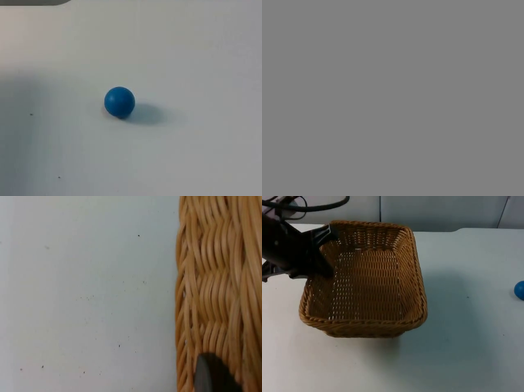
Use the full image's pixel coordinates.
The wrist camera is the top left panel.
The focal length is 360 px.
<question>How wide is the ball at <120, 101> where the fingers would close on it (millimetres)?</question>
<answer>44 mm.</answer>
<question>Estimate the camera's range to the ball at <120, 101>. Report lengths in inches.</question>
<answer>19.7 in.</answer>
